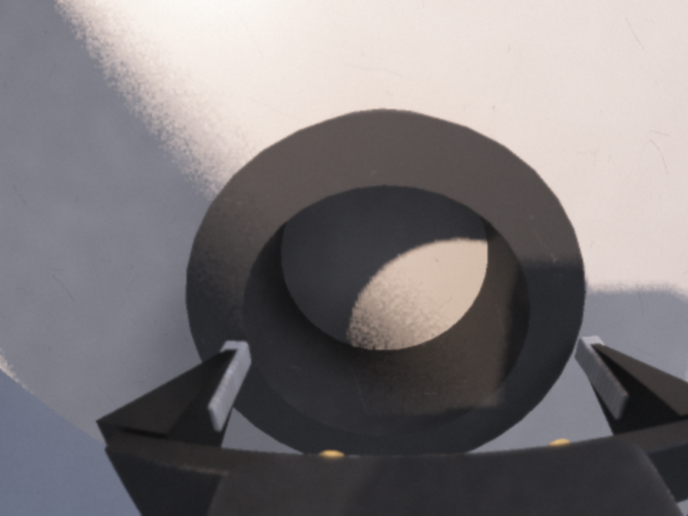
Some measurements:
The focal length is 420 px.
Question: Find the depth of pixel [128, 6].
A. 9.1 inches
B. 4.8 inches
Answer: B.

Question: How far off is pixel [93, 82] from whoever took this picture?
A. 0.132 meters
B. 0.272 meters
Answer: A.

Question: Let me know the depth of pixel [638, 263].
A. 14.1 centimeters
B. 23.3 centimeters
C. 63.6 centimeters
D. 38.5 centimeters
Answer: A.

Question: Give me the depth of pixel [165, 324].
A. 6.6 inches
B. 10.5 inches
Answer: A.

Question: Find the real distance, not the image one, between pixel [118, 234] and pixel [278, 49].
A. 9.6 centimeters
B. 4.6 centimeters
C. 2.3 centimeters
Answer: A.

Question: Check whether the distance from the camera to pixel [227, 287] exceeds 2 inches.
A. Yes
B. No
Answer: A.

